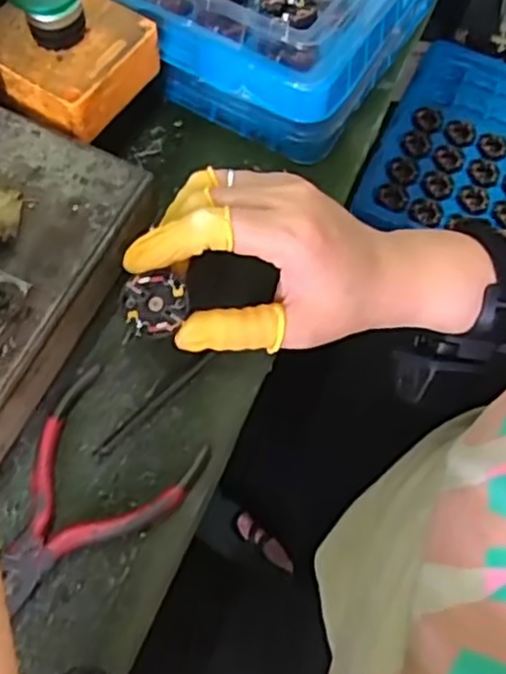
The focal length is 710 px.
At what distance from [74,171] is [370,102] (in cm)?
19.4

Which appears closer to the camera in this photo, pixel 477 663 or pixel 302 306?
pixel 477 663

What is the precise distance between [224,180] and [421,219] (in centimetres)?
43.8

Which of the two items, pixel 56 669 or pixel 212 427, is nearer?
pixel 56 669

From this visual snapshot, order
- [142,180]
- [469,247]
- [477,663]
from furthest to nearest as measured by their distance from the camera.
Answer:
[469,247]
[142,180]
[477,663]

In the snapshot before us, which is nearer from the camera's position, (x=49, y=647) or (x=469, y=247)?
(x=49, y=647)

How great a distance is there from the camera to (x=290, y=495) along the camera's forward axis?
1.889 ft

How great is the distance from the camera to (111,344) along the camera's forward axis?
1.157ft

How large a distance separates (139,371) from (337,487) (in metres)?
0.270

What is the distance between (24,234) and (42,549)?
0.134 metres

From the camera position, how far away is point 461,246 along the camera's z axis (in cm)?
38.1

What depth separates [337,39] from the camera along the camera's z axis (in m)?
0.347

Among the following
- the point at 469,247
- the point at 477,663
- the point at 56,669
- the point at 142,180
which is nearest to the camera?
the point at 477,663

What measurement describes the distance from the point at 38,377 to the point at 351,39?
0.758 feet

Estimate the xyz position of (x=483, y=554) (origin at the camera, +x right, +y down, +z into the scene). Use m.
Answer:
(0.087, 0.081, 0.298)

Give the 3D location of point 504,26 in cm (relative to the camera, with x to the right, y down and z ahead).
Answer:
(35.8, -44.5, 98.1)

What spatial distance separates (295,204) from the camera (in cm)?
31.7

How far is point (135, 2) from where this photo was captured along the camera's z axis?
37.0cm

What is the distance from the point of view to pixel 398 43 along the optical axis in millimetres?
425

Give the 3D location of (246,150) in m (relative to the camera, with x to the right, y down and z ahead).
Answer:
(-0.004, -0.109, 0.400)

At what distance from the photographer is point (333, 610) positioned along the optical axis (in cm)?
42.3

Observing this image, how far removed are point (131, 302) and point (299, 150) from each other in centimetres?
14.0

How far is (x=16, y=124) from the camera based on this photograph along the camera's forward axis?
339 millimetres
